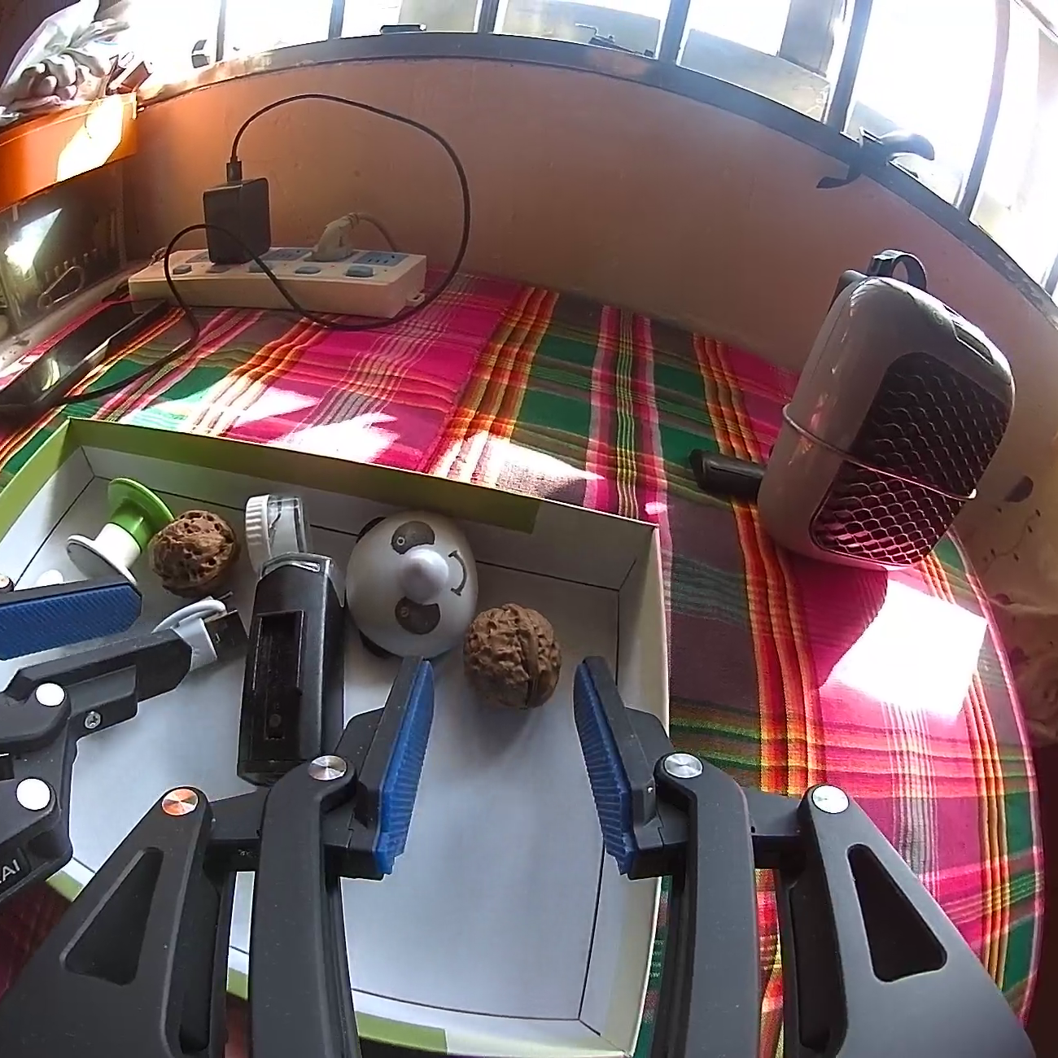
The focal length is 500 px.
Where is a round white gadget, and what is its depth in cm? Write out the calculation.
Position in the image: (413, 585)
Opposite edges: (347, 584), (477, 584)
Size in pixels = 477 - 347 = 130 px
Actual size ≈ 3.9 cm
Depth = focal length × actual size / size in pixels = 500 × 3.9 / 130 = 15.0 cm
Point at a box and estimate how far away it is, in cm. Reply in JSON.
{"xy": [504, 934], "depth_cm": 10.0}
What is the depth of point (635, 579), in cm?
15.9
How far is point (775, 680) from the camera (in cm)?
16.2
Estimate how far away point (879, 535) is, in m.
0.18
